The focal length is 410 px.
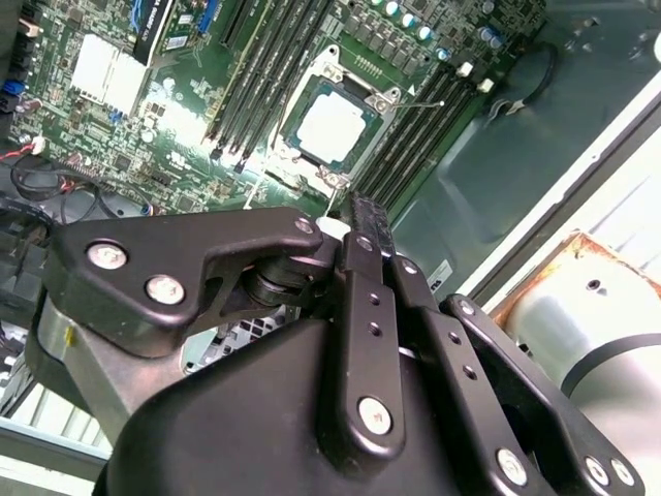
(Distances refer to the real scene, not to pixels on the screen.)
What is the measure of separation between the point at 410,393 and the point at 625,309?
0.378 meters

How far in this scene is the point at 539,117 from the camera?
0.819ft

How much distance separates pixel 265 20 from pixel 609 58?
21.4cm

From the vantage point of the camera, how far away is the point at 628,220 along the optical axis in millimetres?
398

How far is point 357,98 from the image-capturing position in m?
0.311

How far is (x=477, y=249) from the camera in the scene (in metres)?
0.238

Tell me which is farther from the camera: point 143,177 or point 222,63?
point 143,177

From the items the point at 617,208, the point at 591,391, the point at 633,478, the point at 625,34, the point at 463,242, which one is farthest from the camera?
the point at 617,208

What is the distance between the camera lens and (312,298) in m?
0.120

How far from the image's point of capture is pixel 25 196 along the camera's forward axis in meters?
0.327

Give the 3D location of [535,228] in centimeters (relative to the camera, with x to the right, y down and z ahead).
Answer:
(10.2, -0.8, 20.2)

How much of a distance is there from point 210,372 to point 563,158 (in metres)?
0.208

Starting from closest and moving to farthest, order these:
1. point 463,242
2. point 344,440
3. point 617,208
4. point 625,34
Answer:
1. point 344,440
2. point 625,34
3. point 463,242
4. point 617,208

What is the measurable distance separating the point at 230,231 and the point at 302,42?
0.787ft

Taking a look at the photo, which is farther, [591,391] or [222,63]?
[591,391]

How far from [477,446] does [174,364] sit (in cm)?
5.5

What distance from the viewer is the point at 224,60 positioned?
0.300 metres

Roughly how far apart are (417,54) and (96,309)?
0.294 metres

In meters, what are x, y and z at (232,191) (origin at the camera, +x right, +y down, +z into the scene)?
(-0.082, -0.045, 0.350)

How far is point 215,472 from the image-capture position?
2.13 inches

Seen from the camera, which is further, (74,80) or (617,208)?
(617,208)

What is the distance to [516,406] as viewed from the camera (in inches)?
4.01

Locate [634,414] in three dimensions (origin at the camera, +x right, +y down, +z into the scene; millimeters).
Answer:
(246, 137, 325)
